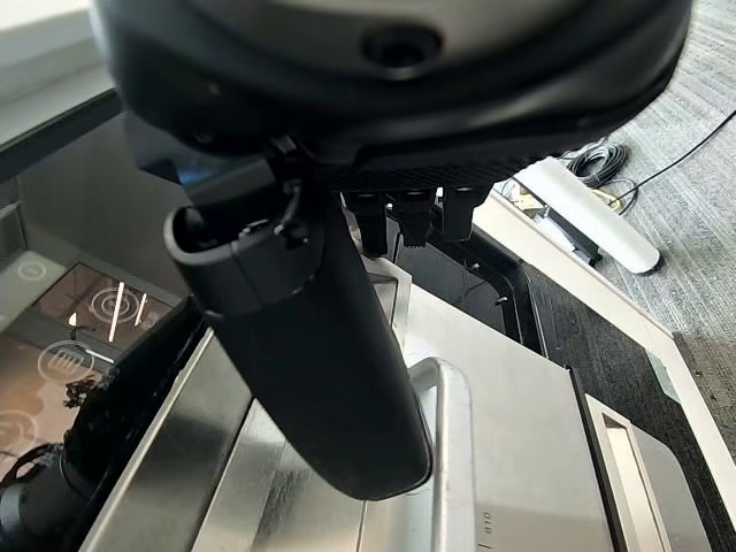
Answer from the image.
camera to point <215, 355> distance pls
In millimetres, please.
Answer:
132 mm
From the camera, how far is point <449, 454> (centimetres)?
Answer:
10.5 cm
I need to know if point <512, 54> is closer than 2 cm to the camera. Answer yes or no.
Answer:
no
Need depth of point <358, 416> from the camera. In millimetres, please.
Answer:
76 mm
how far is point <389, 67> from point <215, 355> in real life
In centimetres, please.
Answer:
12.0 cm
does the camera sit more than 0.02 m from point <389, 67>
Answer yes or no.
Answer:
yes
